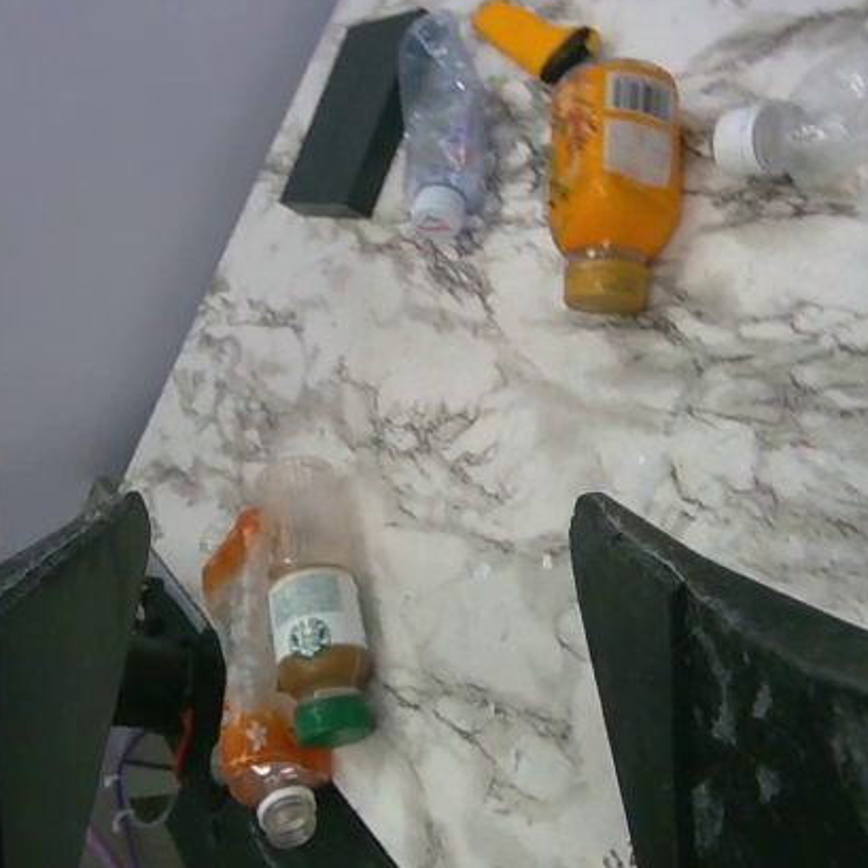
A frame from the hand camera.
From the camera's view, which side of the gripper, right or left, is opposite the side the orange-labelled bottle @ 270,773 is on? right
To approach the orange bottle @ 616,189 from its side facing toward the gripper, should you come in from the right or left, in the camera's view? left
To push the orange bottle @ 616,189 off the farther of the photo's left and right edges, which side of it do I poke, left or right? right
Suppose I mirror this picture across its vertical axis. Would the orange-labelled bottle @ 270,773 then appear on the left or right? right
